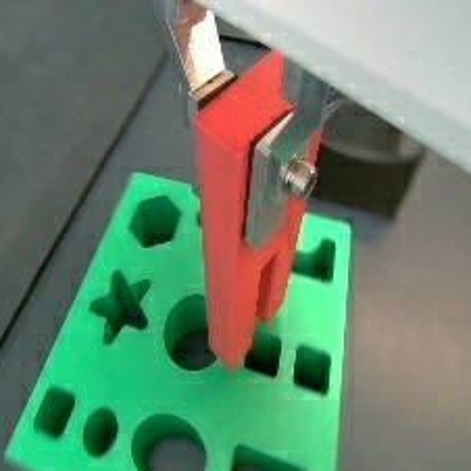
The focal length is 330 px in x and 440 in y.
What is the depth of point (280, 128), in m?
0.113
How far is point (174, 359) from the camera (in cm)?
31.2
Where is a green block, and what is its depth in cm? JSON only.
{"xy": [113, 382], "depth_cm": 25.8}
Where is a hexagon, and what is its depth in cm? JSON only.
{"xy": [155, 221], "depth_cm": 36.3}
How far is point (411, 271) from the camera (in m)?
0.346
